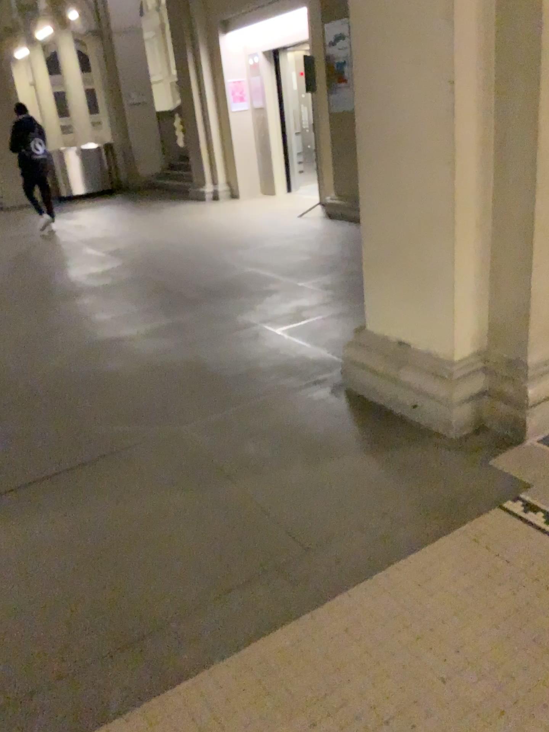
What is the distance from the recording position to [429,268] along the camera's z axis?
7.87 ft

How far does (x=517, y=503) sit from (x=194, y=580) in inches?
41.6

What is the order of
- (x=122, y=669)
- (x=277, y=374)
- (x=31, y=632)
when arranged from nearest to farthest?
(x=122, y=669) < (x=31, y=632) < (x=277, y=374)

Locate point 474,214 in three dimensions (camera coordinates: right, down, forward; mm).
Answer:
(746, -531, 2273)

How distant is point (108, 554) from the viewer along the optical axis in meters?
2.01

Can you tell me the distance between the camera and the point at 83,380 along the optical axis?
3.44 metres

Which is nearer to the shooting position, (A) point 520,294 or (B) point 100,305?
(A) point 520,294

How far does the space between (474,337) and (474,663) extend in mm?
1330

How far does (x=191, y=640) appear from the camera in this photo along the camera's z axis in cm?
163

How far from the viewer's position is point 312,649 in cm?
155

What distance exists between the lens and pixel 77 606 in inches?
71.1

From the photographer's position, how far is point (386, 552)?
1.87 meters

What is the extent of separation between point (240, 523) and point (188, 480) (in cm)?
36

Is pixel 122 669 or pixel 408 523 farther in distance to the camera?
pixel 408 523

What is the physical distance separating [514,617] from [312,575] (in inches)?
22.1

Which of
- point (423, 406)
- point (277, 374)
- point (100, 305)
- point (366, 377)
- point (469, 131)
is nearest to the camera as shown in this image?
point (469, 131)

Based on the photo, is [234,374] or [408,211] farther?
[234,374]

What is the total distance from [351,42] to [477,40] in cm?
59

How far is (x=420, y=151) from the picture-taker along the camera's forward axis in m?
2.27

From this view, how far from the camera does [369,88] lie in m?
2.41

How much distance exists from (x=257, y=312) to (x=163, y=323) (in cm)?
66

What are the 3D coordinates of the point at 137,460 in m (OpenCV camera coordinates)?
(-0.57, 0.43, 2.56)

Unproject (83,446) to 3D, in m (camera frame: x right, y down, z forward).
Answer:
(-0.84, 0.39, 2.72)
